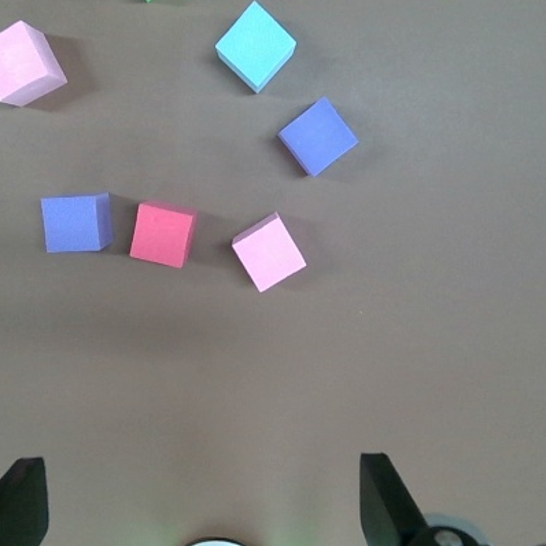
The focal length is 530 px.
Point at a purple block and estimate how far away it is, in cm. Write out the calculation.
Location: (316, 137)
Edge pixels: (295, 155), (341, 119)
Apparent size = sqrt((341 - 295)^2 + (155 - 119)^2) = 58 px
Physical size: about 6.1 cm
Distance = focal length * physical size / apparent size = 530 * 6.1 / 58 = 55.7 cm
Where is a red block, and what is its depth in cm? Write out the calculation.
Location: (163, 227)
Edge pixels: (156, 263), (169, 205)
Apparent size = sqrt((169 - 156)^2 + (263 - 205)^2) = 59 px
Physical size: about 6.5 cm
Distance = focal length * physical size / apparent size = 530 * 6.5 / 59 = 58.4 cm
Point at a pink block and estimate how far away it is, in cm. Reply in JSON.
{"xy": [18, 63], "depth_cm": 55.1}
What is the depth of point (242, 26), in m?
0.537
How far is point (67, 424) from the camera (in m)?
0.695
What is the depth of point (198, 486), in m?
0.707
